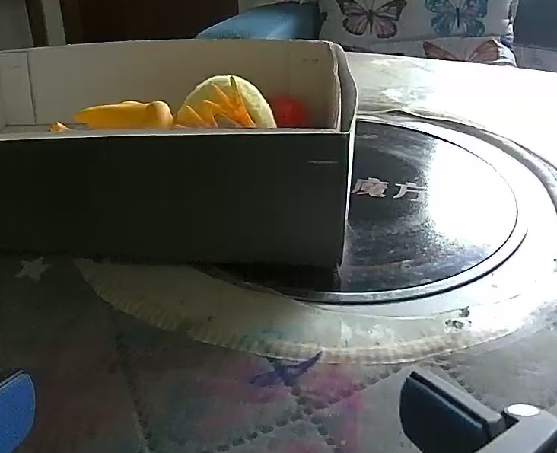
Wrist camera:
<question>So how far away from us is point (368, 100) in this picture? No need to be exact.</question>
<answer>About 49 centimeters.</answer>
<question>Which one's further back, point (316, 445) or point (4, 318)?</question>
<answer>Point (4, 318).</answer>
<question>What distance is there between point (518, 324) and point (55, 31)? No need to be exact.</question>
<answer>About 264 centimeters.</answer>
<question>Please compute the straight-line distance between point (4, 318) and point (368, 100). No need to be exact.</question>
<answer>About 36 centimeters.</answer>
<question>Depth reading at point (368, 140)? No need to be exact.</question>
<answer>About 42 centimeters.</answer>
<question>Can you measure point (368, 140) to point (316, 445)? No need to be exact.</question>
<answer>About 28 centimeters.</answer>
